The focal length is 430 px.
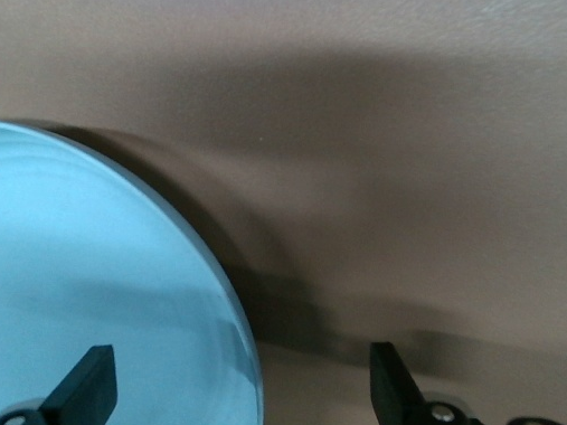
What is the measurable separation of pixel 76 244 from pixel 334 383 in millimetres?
120

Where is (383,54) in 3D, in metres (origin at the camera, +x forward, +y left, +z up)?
(0.129, -0.030, 0.048)

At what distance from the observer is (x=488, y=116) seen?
128 mm

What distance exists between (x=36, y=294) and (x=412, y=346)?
6.47 inches

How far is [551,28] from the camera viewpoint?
11.7cm

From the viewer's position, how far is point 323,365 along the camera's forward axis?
0.173 metres

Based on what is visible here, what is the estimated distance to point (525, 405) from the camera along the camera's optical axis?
0.517ft

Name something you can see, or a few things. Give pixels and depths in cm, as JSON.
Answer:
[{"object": "plate", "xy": [59, 291], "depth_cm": 19.2}]

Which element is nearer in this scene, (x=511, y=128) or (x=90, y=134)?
(x=511, y=128)

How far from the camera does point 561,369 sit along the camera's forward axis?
15.0cm

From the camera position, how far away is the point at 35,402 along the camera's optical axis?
206mm

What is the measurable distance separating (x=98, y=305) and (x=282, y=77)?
127 mm

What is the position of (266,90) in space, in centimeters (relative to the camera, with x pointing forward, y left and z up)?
(14.2, 0.6, 4.1)

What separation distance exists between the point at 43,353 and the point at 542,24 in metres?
0.240

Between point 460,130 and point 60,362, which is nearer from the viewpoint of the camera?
point 460,130

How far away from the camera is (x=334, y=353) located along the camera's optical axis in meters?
0.170

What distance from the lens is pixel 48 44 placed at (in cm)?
15.5
